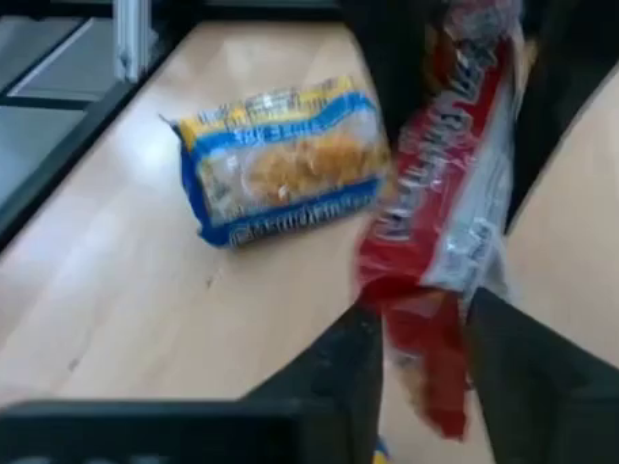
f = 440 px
Please report the distance between the fingertips and the packet located at (444, 177). (Unit: cm) A rough figure will do. Digits only.
Answer: 4
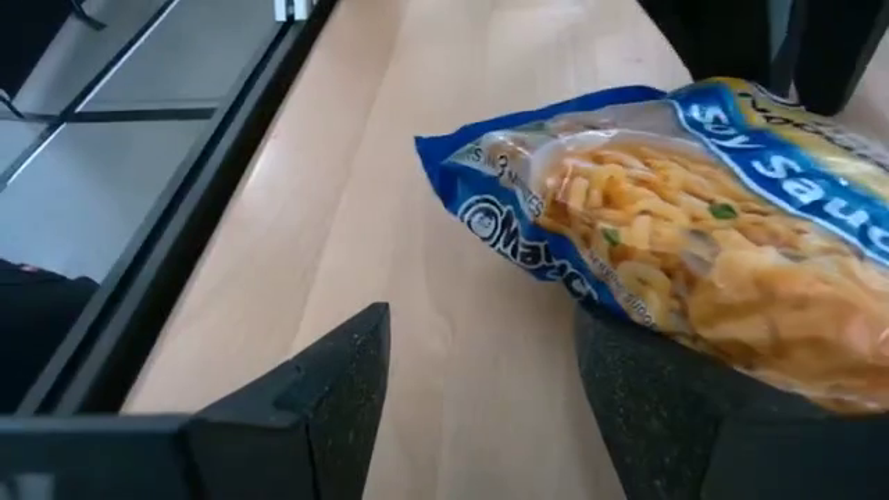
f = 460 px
Please report the distance between the fingertips and the packet located at (695, 209). (Unit: cm) A rough figure will do. Digits only.
Answer: 5
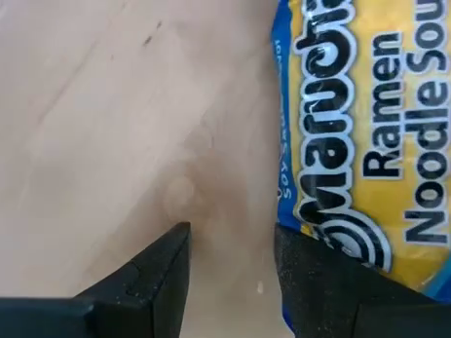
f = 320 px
Please report the distance between the fingertips and the packet located at (385, 146). (Unit: cm) A rough figure will do. Digits only.
Answer: 5
